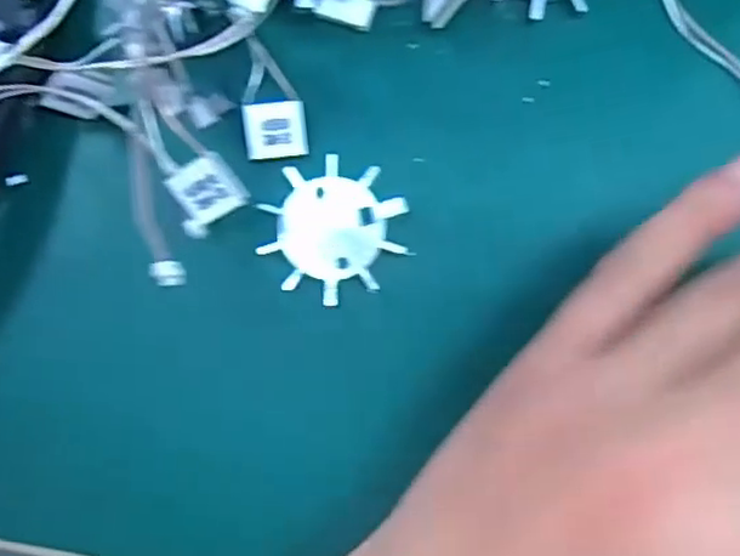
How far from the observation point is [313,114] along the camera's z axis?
0.226 metres

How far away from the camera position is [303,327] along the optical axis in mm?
225

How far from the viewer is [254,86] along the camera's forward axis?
0.223 metres

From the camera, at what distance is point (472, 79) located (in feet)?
0.747

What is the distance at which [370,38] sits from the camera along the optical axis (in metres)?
0.230

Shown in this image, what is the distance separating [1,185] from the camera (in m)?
0.231

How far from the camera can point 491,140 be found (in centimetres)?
22.6

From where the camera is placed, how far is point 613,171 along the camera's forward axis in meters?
0.224

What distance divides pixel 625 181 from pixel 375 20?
86 millimetres

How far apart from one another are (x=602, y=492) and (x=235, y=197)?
11.7 cm

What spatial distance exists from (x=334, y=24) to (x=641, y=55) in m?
0.089

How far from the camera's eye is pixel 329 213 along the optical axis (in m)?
0.220

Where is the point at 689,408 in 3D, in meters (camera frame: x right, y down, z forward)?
(0.058, 0.024, 0.142)

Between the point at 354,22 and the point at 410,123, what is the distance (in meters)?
0.034

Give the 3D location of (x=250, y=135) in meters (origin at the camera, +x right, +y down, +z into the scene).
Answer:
(-0.034, -0.040, 0.222)

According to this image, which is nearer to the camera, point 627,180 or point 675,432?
point 675,432

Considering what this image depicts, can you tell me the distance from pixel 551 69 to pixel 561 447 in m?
0.119

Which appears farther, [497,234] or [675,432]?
[497,234]

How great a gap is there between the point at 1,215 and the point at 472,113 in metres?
0.142

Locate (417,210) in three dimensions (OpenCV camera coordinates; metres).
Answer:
(0.014, -0.019, 0.222)
